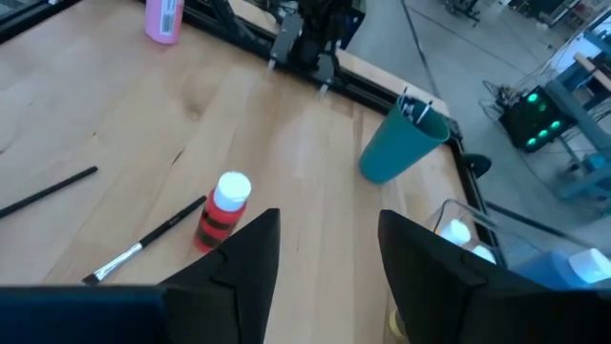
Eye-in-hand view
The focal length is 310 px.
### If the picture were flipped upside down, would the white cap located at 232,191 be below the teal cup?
no

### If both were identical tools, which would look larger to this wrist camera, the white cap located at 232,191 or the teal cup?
the white cap

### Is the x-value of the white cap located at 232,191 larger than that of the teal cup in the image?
no

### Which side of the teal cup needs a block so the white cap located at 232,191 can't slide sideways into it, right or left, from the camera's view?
left

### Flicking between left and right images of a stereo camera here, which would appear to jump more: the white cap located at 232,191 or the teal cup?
the white cap

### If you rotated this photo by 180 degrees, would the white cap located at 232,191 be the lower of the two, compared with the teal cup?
no

